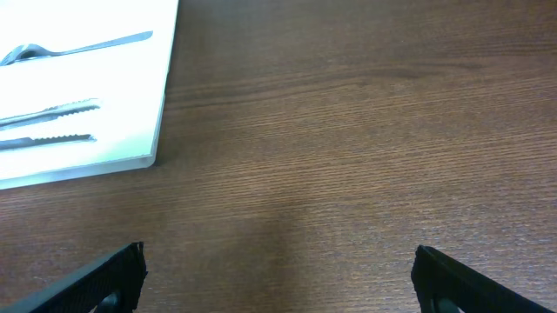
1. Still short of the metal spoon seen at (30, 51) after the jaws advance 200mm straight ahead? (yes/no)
Yes.
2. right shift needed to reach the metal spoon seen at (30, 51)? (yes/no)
No.
